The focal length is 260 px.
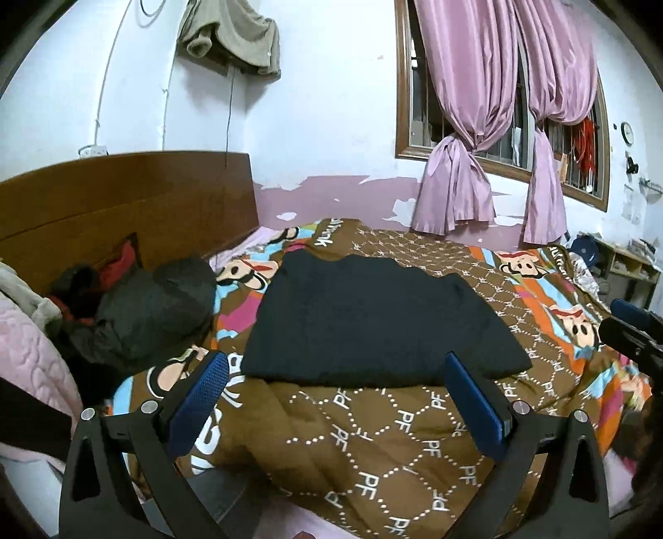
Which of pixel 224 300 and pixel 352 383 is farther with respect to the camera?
pixel 224 300

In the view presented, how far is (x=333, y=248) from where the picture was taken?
1.052m

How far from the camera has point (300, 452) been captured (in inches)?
9.16

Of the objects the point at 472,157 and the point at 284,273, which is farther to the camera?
the point at 472,157

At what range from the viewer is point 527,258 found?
3.616 feet

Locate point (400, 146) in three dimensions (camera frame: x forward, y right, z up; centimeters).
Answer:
(124.2, 37.6, 73.8)

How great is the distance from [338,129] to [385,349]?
131.3cm

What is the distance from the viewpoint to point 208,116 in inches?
37.35

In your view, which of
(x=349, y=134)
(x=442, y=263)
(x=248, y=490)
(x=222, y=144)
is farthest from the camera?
(x=349, y=134)

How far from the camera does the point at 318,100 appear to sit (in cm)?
119.8

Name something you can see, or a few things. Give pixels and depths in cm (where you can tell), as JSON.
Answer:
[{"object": "shelf", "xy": [626, 265]}, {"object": "dark navy garment", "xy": [373, 319], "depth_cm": 37.2}, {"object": "wooden headboard", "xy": [124, 199], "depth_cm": 54.9}, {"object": "brown patterned quilt", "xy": [373, 448], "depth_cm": 27.9}]

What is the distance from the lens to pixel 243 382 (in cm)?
32.6

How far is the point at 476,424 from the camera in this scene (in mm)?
69

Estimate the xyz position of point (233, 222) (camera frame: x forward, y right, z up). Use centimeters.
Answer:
(122.4, -52.0, 29.2)

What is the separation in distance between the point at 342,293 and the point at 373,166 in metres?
1.138

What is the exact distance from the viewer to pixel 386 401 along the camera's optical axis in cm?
35.1

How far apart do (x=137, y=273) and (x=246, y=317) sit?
286 mm

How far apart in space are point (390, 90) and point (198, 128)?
3.392ft
